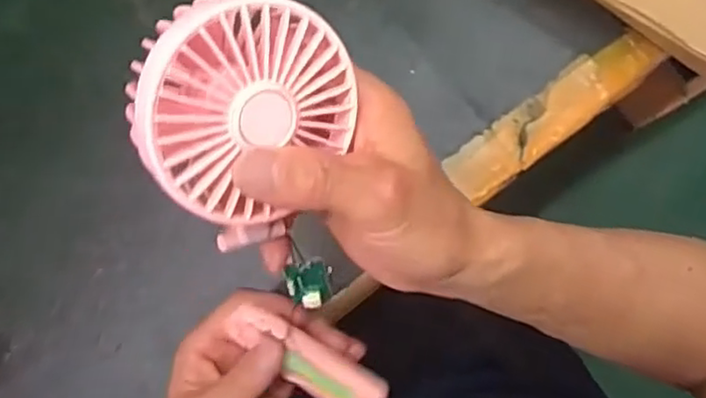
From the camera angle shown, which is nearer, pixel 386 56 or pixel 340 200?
pixel 340 200

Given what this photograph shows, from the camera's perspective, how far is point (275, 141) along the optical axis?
26.4 cm

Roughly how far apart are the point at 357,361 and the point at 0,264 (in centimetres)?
28.9

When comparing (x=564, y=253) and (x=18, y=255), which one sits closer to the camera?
(x=564, y=253)

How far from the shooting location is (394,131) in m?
0.299

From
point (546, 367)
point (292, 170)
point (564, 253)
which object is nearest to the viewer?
point (292, 170)

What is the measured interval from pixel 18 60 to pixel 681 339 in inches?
19.27

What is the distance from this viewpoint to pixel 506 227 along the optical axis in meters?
0.325

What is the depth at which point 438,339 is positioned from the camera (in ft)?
1.899

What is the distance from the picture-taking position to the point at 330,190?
0.863ft

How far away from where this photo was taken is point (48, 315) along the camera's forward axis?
49.4 centimetres

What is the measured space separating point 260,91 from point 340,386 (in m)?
0.189

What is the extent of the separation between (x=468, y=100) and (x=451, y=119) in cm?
1.9

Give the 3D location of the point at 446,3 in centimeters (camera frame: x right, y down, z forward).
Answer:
(6.9, -14.3, 49.6)

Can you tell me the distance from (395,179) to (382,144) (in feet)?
0.090

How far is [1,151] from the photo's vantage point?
51.3cm

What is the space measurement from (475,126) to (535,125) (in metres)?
0.043

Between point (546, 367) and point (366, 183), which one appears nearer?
point (366, 183)

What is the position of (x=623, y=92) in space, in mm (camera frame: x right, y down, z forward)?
(196, -77, 488)

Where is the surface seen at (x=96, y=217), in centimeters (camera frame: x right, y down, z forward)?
(-18.7, 1.4, 50.0)

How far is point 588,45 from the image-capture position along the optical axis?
49.0cm

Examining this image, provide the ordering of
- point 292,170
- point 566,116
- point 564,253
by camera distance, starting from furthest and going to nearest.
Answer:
point 566,116 > point 564,253 > point 292,170

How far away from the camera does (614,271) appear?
346 millimetres
